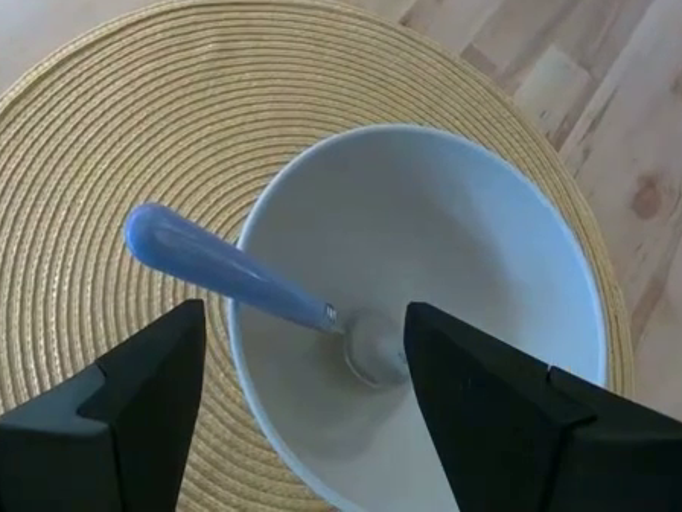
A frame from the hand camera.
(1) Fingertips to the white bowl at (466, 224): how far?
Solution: 17.5 cm
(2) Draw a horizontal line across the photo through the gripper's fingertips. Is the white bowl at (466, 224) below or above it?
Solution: above
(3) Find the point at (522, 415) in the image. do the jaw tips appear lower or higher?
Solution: higher
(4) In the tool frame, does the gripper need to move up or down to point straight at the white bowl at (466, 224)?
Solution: down
